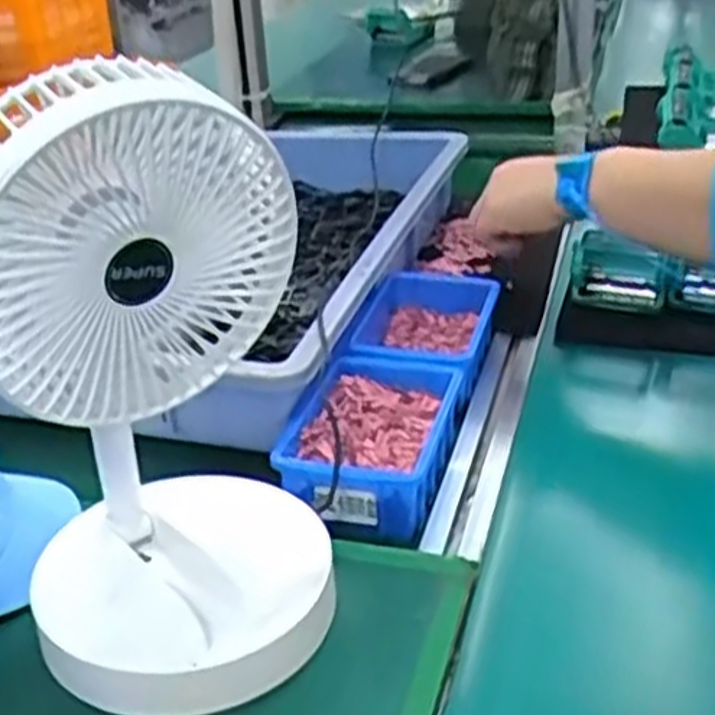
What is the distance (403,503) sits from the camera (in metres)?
0.583

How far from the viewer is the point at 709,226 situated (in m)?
0.684

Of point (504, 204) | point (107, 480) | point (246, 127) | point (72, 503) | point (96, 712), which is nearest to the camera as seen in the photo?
point (246, 127)

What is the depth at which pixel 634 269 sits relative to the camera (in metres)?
0.809

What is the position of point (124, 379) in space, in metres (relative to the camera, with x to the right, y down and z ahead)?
(-0.108, 0.010, 0.448)

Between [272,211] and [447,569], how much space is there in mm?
225

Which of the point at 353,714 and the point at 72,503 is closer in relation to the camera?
the point at 353,714

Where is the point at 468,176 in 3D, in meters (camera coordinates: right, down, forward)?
(0.151, -0.245, 1.347)

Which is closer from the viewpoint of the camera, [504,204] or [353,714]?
[353,714]

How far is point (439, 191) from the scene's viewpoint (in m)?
0.988

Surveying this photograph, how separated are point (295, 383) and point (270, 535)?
0.127 meters

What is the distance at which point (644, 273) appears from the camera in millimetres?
806

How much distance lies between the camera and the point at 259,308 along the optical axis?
1.553 ft

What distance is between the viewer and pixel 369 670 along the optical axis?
485 mm

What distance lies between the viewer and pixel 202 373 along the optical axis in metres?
0.476

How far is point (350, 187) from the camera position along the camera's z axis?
1088 mm

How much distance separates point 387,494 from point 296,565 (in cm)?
8.5

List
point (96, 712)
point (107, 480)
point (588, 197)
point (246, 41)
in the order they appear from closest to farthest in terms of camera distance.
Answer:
point (96, 712)
point (107, 480)
point (588, 197)
point (246, 41)

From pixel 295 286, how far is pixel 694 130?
1.694 feet

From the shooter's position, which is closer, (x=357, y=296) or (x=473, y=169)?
(x=357, y=296)

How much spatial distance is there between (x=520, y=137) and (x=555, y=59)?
4.88 inches

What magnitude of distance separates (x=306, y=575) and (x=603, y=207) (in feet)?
1.214

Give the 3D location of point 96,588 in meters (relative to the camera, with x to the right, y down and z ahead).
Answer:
(-0.133, 0.118, 0.486)
